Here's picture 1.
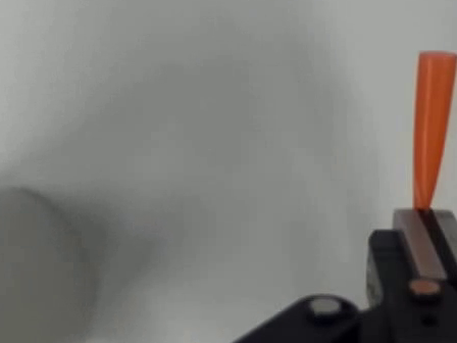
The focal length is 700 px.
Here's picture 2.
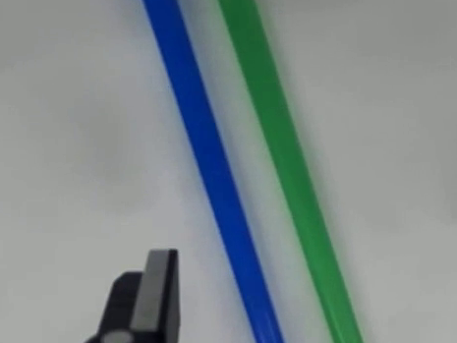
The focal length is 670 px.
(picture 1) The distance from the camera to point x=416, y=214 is 16.0 cm.
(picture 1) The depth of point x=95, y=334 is 24.3 cm.
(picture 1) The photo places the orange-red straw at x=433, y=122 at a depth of 16.3 cm.
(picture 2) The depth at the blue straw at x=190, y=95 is 16.7 cm.
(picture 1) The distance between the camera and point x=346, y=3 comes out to 18.8 cm.
